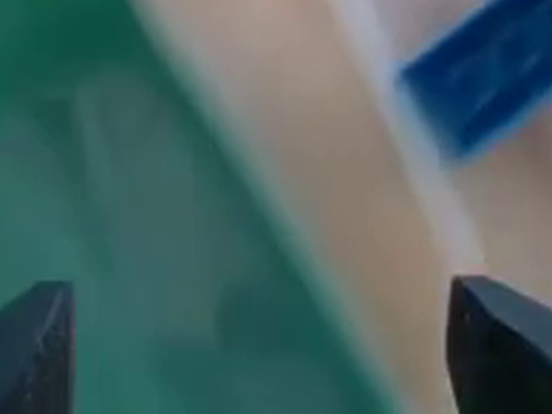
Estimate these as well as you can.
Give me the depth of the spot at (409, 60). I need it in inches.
The distance between the lens and the spot at (409, 60) is 11.6 inches.
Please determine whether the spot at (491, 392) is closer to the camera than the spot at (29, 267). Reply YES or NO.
YES
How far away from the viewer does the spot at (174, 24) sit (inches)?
The estimated depth of the spot at (174, 24) from the camera is 12.0 inches.
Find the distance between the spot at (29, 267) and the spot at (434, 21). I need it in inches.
The estimated distance from the spot at (434, 21) to the spot at (29, 267) is 6.1 inches.
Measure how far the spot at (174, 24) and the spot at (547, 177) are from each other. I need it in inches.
The distance separating the spot at (174, 24) and the spot at (547, 177) is roughly 5.0 inches.
